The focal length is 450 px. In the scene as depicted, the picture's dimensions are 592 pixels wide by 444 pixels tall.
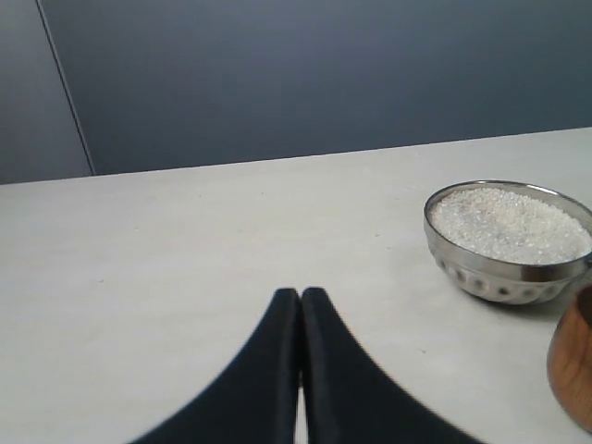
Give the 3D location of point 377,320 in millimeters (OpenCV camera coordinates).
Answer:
(69, 99, 379)

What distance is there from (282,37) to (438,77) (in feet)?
1.053

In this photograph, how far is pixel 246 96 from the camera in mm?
903

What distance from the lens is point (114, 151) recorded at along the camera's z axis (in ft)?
3.113

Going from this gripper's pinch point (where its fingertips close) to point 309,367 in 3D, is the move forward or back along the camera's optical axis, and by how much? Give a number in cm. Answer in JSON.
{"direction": "back", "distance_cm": 3.3}

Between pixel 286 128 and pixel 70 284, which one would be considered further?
pixel 286 128

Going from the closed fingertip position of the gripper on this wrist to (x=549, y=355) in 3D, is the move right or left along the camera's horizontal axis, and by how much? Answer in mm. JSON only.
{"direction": "right", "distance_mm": 163}

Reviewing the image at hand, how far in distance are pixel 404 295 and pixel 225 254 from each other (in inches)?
7.38

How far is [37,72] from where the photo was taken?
87.5cm

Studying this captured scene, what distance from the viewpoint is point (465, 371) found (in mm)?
330

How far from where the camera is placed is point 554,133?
707 millimetres

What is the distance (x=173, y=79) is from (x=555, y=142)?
669mm

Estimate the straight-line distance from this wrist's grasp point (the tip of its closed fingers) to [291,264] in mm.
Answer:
338

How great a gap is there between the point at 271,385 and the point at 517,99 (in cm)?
102.6

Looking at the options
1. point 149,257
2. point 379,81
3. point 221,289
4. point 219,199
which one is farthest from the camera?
point 379,81

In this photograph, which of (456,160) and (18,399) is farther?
(456,160)

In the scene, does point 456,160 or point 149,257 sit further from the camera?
point 456,160

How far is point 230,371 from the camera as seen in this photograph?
3.09 inches

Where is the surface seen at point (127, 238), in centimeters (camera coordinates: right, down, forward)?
(-19.2, 4.2, 52.3)

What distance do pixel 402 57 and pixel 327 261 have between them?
1.887 ft

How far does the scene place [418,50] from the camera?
0.882m

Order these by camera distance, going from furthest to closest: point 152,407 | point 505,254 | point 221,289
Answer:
1. point 221,289
2. point 505,254
3. point 152,407

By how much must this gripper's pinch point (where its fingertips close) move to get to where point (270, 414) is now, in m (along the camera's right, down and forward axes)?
(-0.005, -0.002, -0.055)

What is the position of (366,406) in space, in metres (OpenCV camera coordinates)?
(0.010, 0.030, 0.067)

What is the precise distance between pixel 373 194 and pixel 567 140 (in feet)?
1.096

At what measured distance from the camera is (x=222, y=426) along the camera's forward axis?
0.062 metres

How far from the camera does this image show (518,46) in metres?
0.896
